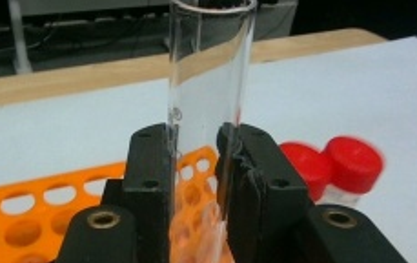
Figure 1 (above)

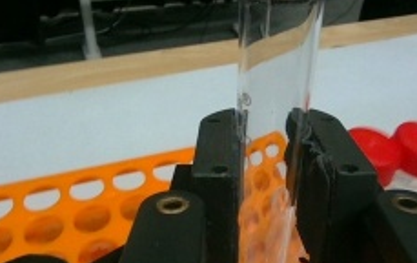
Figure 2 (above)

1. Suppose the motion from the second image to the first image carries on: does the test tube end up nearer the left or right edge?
Left
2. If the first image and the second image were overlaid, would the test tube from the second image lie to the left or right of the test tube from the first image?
Right
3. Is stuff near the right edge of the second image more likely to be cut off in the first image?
No
